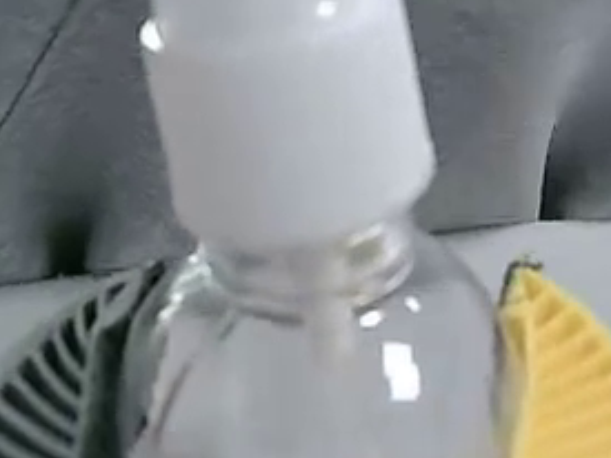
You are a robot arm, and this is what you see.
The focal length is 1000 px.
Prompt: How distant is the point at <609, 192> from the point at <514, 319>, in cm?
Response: 36.5cm.

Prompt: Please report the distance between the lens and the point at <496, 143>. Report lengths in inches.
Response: 16.1in.

